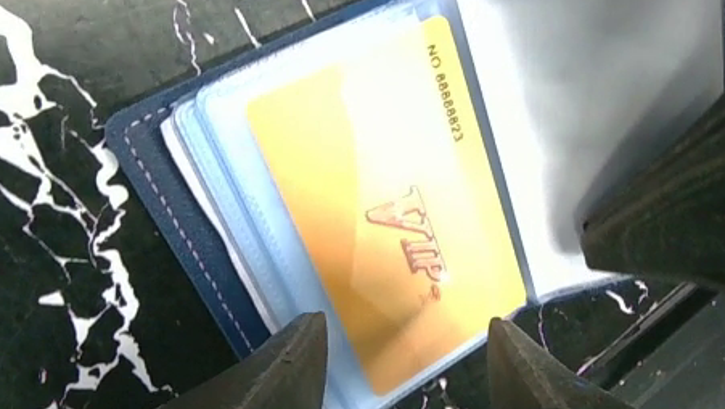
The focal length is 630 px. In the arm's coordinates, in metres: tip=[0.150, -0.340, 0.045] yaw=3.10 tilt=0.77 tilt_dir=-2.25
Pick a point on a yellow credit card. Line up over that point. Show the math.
Yellow credit card: pixel (372, 145)
Going straight down, the gripper lands at: (374, 310)
Gap right in the image ≈ -0.002 m
Gap up in the image ≈ 0.042 m
Image right, in the arm's axes = (cos(yaw), sin(yaw)) = (cos(3.10), sin(3.10)) = (-0.999, 0.042)
Image up, in the arm's axes = (-sin(yaw), cos(yaw)) = (-0.042, -0.999)
Move = gap right × image right + gap up × image up = -0.002 × (-0.999, 0.042) + 0.042 × (-0.042, -0.999) = (0.000, -0.042) m
Target = tip + move = (0.150, -0.340) + (0.000, -0.042) = (0.150, -0.382) m
Distance to move = √(0.000² + (-0.042)²) = 0.042 m
Lined up before moving (within 0.02 m)? 0.042 ≥ 0.02, so no
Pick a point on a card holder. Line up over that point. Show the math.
Card holder: pixel (237, 242)
Going straight down, the gripper lands at: (374, 310)
Gap right in the image ≈ -0.034 m
Gap up in the image ≈ 0.022 m
Image right, in the arm's axes = (cos(yaw), sin(yaw)) = (cos(3.10), sin(3.10)) = (-0.999, 0.042)
Image up, in the arm's axes = (-sin(yaw), cos(yaw)) = (-0.042, -0.999)
Move = gap right × image right + gap up × image up = -0.034 × (-0.999, 0.042) + 0.022 × (-0.042, -0.999) = (0.033, -0.023) m
Target = tip + move = (0.150, -0.340) + (0.033, -0.023) = (0.183, -0.363) m
Distance to move = √(0.033² + (-0.023)²) = 0.040 m
Lined up before moving (within 0.02 m)? 0.040 ≥ 0.02, so no
